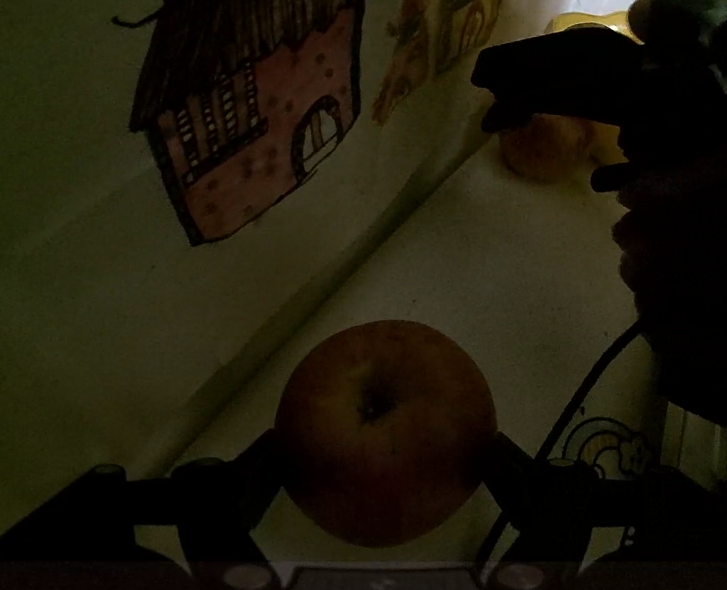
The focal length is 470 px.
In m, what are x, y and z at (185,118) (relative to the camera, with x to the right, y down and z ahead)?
(-0.040, -0.040, 0.093)

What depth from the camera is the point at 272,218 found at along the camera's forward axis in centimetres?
13.7

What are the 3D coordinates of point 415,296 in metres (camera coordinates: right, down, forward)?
(0.024, 0.001, 0.216)

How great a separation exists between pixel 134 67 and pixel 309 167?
7.2 centimetres

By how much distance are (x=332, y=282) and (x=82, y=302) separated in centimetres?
12.6

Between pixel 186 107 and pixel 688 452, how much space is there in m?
0.239

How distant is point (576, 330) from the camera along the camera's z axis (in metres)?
0.215

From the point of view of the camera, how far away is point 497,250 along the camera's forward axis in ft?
0.799

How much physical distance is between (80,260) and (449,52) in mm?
177

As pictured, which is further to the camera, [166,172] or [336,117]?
[336,117]

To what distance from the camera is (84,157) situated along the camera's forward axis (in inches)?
2.98

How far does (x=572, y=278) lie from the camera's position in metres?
0.238

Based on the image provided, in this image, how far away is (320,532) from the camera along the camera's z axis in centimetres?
14.6

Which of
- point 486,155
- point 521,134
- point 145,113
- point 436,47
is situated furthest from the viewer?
point 486,155

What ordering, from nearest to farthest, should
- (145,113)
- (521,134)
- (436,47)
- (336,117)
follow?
(145,113) → (336,117) → (436,47) → (521,134)

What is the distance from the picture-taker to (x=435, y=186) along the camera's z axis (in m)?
0.270

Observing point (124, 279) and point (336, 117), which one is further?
point (336, 117)

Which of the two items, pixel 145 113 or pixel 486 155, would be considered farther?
pixel 486 155

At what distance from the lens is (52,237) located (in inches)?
3.02

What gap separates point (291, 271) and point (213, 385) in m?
0.049

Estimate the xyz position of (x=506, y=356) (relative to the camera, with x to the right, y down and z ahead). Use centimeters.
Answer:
(6.4, 2.7, 20.1)

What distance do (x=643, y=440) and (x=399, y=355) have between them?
0.138 m

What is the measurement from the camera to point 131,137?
0.274ft
